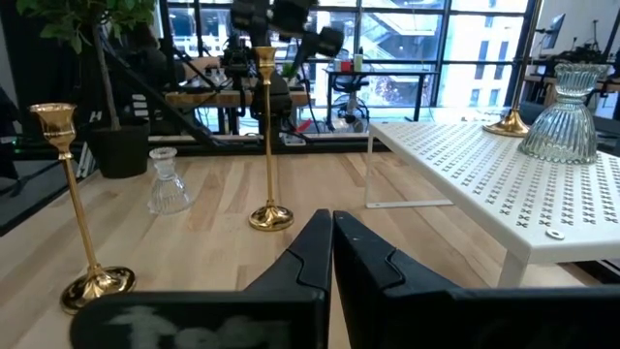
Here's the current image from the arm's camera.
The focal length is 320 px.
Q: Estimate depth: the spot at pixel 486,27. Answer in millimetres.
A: 3389 millimetres
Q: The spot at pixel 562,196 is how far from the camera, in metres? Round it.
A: 0.23 metres
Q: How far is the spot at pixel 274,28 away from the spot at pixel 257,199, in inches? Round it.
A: 11 inches
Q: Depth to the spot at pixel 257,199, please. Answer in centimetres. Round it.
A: 53 centimetres
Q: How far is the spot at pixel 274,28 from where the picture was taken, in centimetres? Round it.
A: 50 centimetres
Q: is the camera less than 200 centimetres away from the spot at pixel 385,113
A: no
